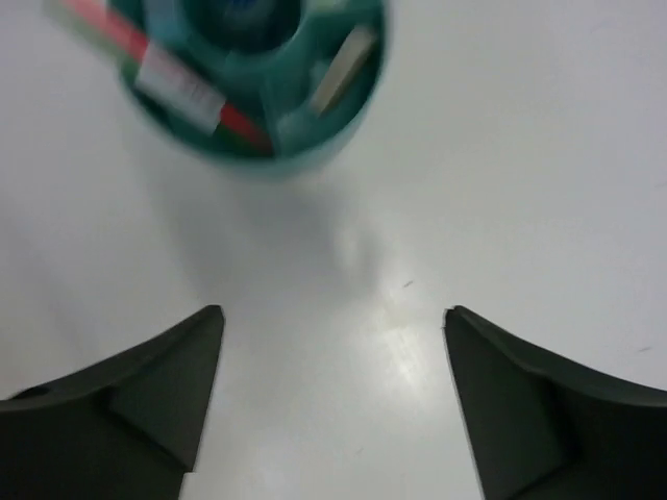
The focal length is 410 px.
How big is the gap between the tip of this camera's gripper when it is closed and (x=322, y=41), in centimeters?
15.9

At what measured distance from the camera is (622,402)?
0.060 m

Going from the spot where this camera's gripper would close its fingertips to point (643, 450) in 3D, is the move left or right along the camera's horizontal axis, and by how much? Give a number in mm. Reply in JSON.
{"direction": "right", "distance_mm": 44}

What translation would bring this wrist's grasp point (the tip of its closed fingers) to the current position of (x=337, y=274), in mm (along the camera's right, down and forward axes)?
(0, -7, 161)

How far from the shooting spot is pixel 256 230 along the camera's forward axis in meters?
0.305

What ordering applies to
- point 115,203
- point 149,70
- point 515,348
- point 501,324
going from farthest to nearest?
1. point 501,324
2. point 115,203
3. point 149,70
4. point 515,348

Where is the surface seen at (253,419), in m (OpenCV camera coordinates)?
(-0.067, 0.126, 0.314)

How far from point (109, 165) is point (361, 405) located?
10.25 inches

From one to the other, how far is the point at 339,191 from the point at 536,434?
24.3cm

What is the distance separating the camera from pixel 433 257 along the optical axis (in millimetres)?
313

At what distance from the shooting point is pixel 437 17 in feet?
0.993

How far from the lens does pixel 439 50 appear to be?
0.998ft

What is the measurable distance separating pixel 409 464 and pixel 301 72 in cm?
29.2

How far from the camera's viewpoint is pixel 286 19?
20.1 centimetres

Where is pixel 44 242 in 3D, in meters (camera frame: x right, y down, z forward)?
(-0.218, -0.009, 0.298)

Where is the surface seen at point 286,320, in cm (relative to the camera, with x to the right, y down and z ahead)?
(-4.2, 4.9, 31.0)

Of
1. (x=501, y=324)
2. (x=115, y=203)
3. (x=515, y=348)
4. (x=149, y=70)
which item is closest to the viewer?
(x=515, y=348)

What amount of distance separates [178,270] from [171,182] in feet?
0.212

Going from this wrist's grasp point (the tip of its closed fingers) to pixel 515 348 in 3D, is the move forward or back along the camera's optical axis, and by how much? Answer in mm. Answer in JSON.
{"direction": "back", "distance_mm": 49}

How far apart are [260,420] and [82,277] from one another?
6.70 inches

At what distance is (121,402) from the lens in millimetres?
79

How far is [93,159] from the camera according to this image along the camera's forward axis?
29.6 centimetres

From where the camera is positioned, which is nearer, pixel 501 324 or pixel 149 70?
pixel 149 70

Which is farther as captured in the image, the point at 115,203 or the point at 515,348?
the point at 115,203

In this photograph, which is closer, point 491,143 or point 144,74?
point 144,74

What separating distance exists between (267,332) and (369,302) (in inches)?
3.17

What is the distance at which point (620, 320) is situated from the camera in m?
0.324
